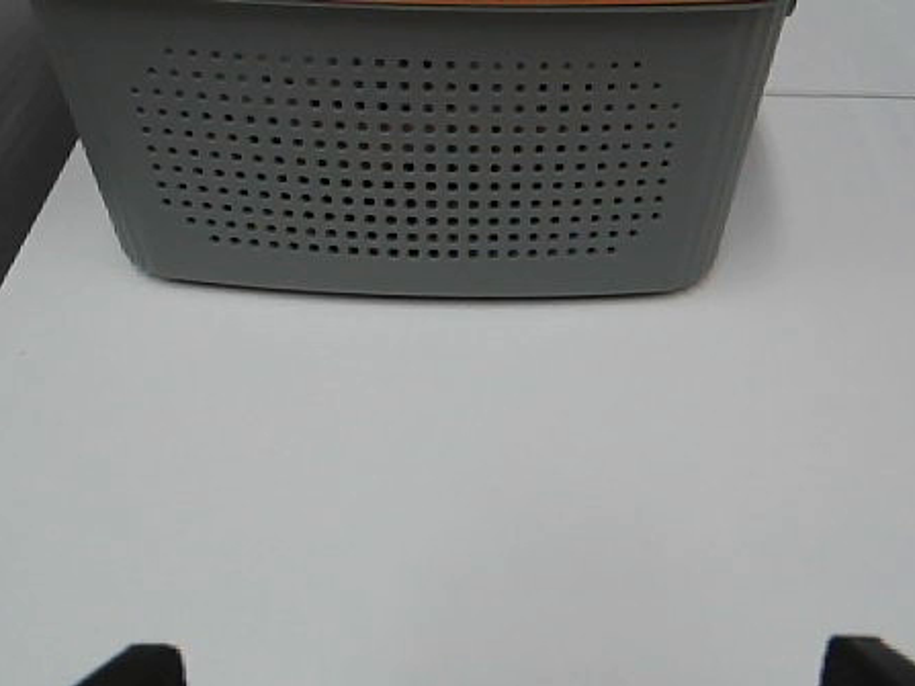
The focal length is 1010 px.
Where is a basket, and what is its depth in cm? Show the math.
Location: (422, 185)
Opposite edges: (86, 149), (746, 149)
Size in the image = 746 - 86 = 660 px
Physical size ~ 31.6 cm
Distance = focal length * physical size / size in the image = 1010 * 31.6 / 660 = 48.4 cm
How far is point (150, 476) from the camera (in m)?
0.46
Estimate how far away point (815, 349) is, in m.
0.53
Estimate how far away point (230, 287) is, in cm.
55.1
